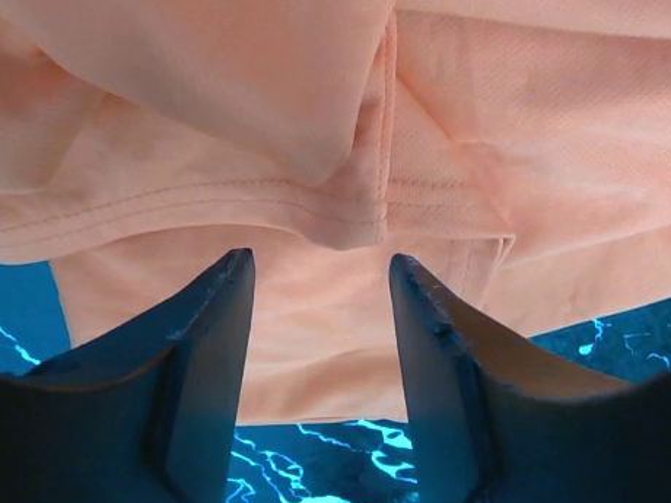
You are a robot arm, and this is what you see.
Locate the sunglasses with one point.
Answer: No sunglasses in view, so I can't say.
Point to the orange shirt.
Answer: (225, 12)
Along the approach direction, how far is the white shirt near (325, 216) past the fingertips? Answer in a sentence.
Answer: I don't see a white shirt.
